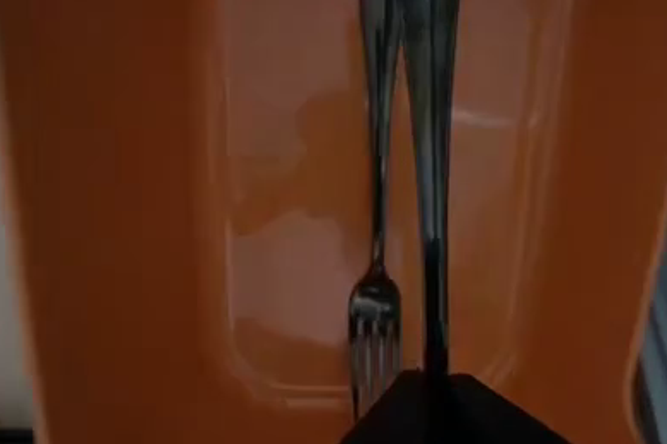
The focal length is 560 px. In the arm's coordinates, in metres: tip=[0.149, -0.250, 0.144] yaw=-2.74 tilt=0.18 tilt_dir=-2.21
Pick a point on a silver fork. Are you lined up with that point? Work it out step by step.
Silver fork: pixel (376, 294)
Spot straight below the gripper: (364, 262)
Gap right in the image ≈ 0.005 m
Gap up in the image ≈ -0.015 m
Image right, in the arm's axes = (cos(yaw), sin(yaw)) = (cos(-2.74), sin(-2.74)) = (-0.920, -0.391)
Image up, in the arm's axes = (-sin(yaw), cos(yaw)) = (0.391, -0.920)
Move = gap right × image right + gap up × image up = 0.005 × (-0.920, -0.391) + (-0.015) × (0.391, -0.920) = (-0.010, 0.012) m
New position = tip + move = (0.149, -0.250) + (-0.010, 0.012) = (0.139, -0.238) m
Distance to move = √((-0.010)² + 0.012²) = 0.016 m
Lined up (within 0.02 m)? 0.016 < 0.02, so yes
